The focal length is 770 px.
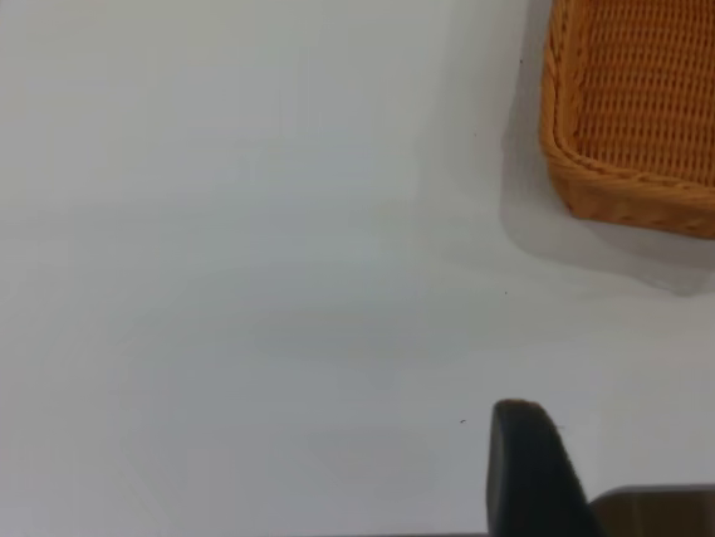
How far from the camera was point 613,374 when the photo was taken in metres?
0.49

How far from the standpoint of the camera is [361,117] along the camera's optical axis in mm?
592

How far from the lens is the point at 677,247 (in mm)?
535

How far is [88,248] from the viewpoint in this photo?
0.54 meters

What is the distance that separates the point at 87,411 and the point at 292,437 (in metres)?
0.13

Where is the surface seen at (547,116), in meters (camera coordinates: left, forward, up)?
(-0.115, 0.471, 0.093)

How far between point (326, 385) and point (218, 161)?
19.4 cm

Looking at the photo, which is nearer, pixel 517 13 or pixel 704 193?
pixel 704 193

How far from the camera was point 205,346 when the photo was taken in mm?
503

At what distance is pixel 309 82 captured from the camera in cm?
60.9

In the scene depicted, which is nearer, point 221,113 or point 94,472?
point 94,472

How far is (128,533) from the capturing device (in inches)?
17.62

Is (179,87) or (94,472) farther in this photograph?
(179,87)

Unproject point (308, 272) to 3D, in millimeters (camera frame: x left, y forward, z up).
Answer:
(34, 528, -3)

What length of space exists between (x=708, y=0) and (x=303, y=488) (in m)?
0.49

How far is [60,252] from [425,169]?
0.869 ft

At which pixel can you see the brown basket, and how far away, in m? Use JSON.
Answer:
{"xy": [649, 103], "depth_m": 0.577}

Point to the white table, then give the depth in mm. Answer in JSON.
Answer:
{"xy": [199, 282], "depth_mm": 525}

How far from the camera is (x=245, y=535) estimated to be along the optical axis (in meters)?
0.45
